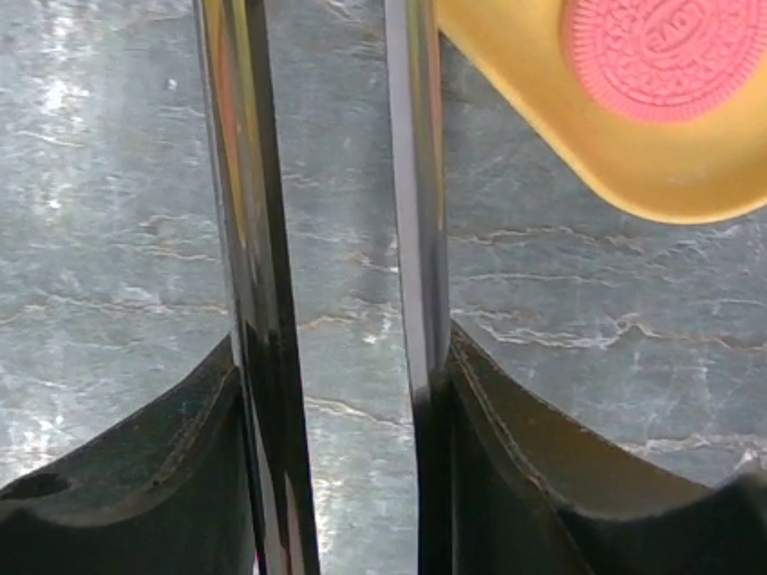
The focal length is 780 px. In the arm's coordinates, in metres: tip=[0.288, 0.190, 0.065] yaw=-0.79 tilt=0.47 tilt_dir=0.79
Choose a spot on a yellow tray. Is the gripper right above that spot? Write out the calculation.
Yellow tray: at (753, 152)
Going straight down, the gripper lands at: (350, 228)
Gap right in the image ≈ 0.095 m
Gap up in the image ≈ 0.022 m
Image right, in the arm's axes = (cos(yaw), sin(yaw)) = (cos(-0.79), sin(-0.79)) = (0.704, -0.710)
Image up, in the arm's axes = (-sin(yaw), cos(yaw)) = (0.710, 0.704)
Move = gap right × image right + gap up × image up = 0.095 × (0.704, -0.710) + 0.022 × (0.710, 0.704) = (0.082, -0.052) m
New position = tip + move = (0.288, 0.190) + (0.082, -0.052) = (0.370, 0.138) m
Distance to move = √(0.082² + (-0.052)²) = 0.097 m
Lined up (within 0.02 m)? 0.097 ≥ 0.02, so no
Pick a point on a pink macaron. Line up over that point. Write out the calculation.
Pink macaron: at (666, 17)
Going straight down, the gripper lands at: (350, 228)
Gap right in the image ≈ 0.068 m
Gap up in the image ≈ 0.053 m
Image right, in the arm's axes = (cos(yaw), sin(yaw)) = (cos(-0.79), sin(-0.79)) = (0.704, -0.710)
Image up, in the arm's axes = (-sin(yaw), cos(yaw)) = (0.710, 0.704)
Move = gap right × image right + gap up × image up = 0.068 × (0.704, -0.710) + 0.053 × (0.710, 0.704) = (0.086, -0.011) m
New position = tip + move = (0.288, 0.190) + (0.086, -0.011) = (0.374, 0.179) m
Distance to move = √(0.086² + (-0.011)²) = 0.087 m
Lined up already (within 0.02 m)? 0.087 ≥ 0.02, so no
